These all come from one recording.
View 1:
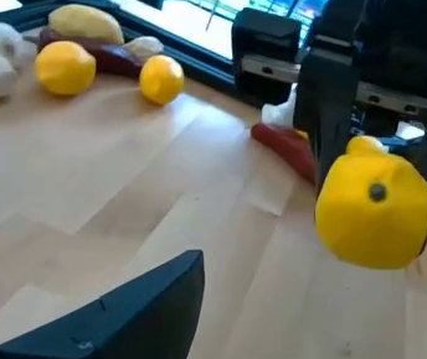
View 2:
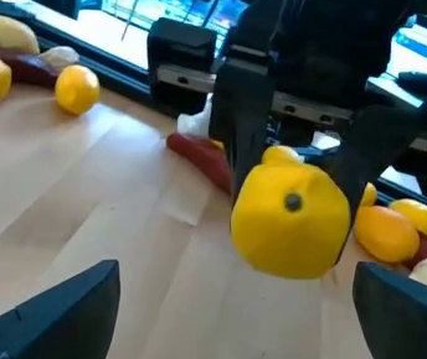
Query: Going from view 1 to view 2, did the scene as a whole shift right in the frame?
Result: no
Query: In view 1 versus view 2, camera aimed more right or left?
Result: left
